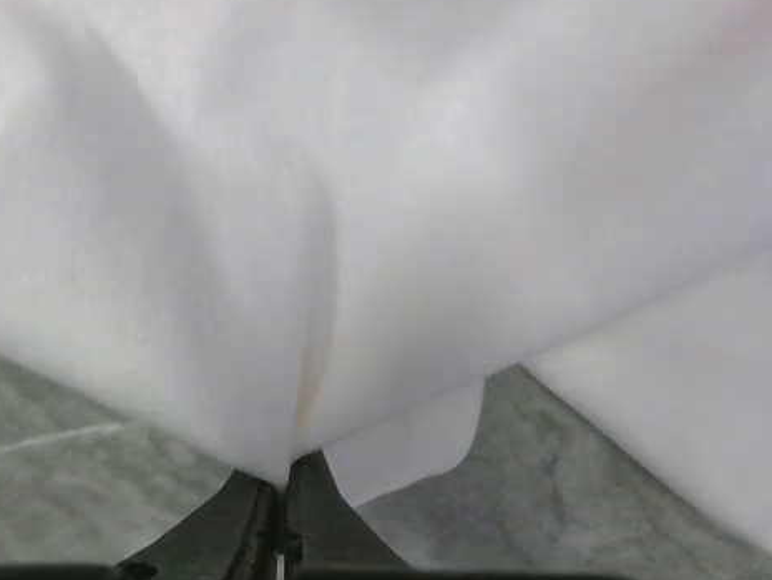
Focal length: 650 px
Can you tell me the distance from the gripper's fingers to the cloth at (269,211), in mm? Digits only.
56
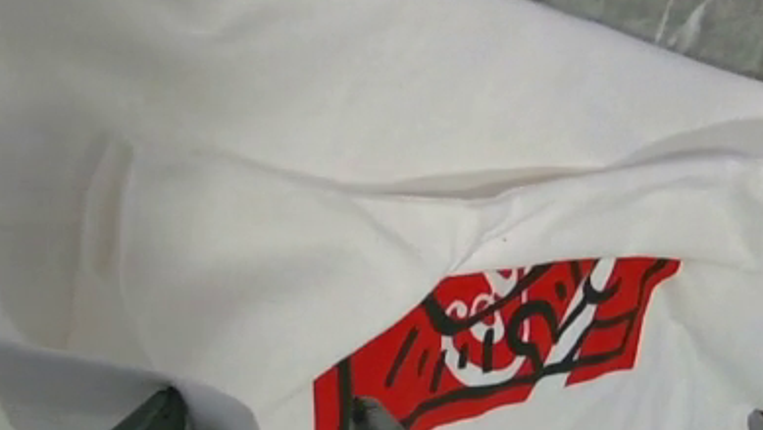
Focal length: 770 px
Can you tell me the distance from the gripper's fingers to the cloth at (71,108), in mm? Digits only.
105
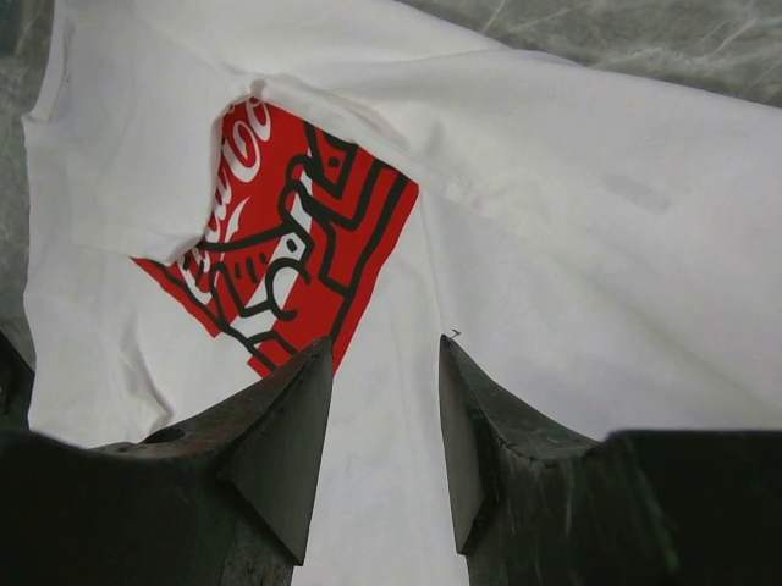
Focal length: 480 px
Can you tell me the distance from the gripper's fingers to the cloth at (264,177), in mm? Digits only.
219
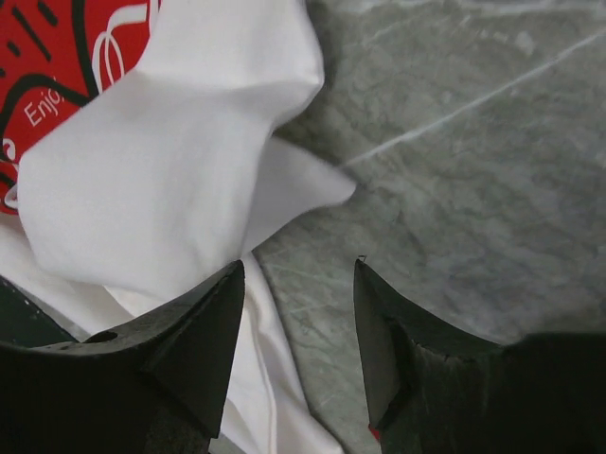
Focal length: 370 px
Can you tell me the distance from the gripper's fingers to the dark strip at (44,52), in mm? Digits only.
203
